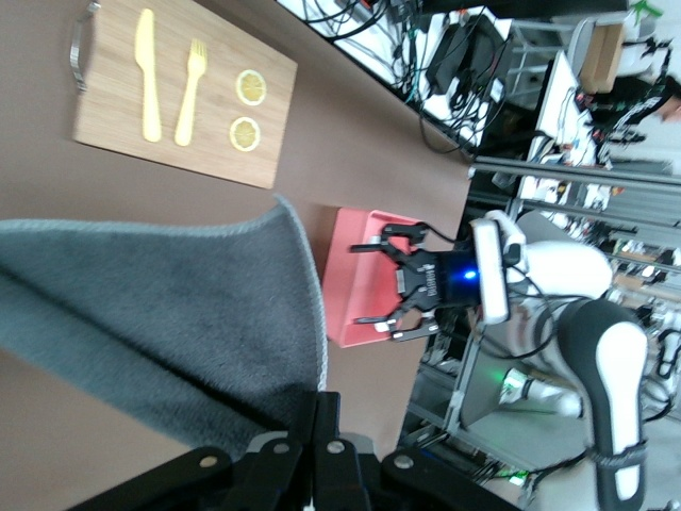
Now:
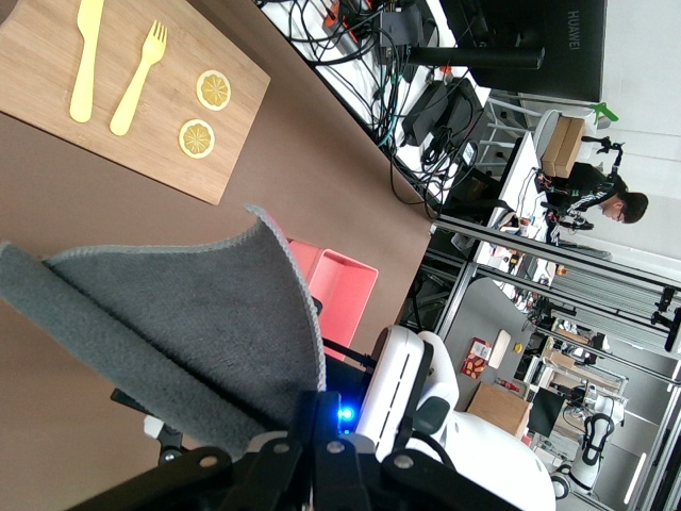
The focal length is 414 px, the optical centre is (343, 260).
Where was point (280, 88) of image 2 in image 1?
[307, 71]
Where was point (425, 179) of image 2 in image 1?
[455, 125]
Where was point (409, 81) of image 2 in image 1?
[425, 32]
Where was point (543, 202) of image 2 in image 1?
[586, 122]
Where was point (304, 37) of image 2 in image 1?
[320, 17]
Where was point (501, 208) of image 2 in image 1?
[540, 137]
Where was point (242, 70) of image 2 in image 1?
[271, 63]
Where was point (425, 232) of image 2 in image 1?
[463, 177]
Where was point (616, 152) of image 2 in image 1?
[664, 52]
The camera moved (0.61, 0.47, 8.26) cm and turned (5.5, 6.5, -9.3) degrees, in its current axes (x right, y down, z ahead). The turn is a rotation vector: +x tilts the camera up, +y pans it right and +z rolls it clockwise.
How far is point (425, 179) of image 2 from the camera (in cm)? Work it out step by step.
Match in image 1: (455, 125)
Lens distortion: small
Corrected for the turn = (455, 125) rotated by (-5.5, -6.5, 9.3) degrees = (420, 185)
Parallax in y = 185 - 179 = 6 px, too small to triangulate
Estimated depth ~ 129.2 cm
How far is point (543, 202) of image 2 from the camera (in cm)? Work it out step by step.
Match in image 1: (586, 122)
Lens distortion: small
Corrected for the turn = (586, 122) rotated by (-5.5, -6.5, 9.3) degrees = (536, 205)
Parallax in x = 536 - 543 = -7 px, too small to triangulate
Estimated depth ~ 261.2 cm
